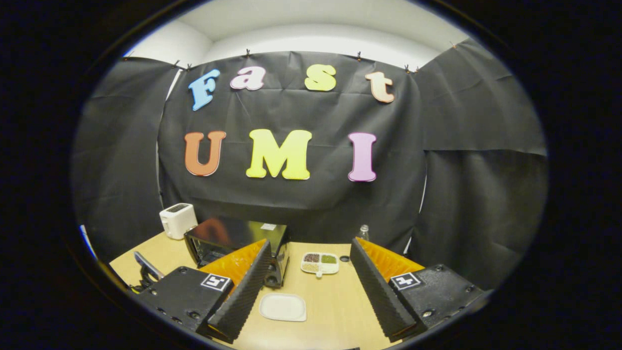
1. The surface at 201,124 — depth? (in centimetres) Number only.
79.8
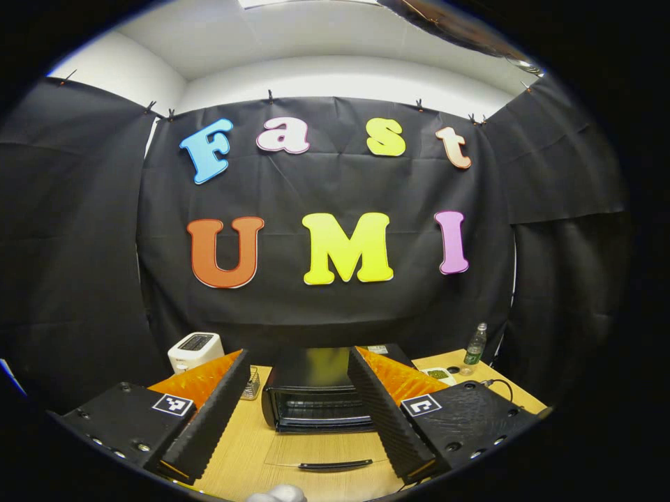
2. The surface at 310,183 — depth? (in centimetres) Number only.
82.7
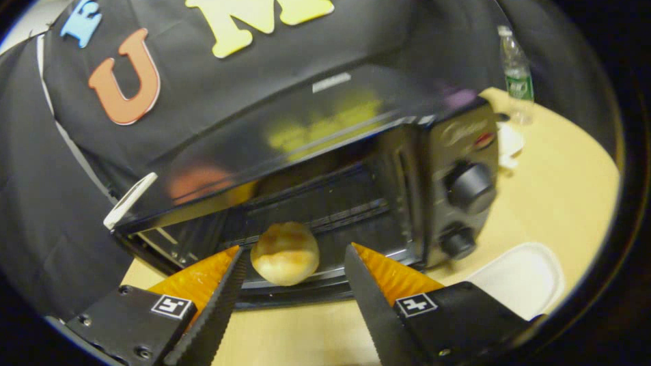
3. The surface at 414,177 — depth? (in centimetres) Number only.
13.3
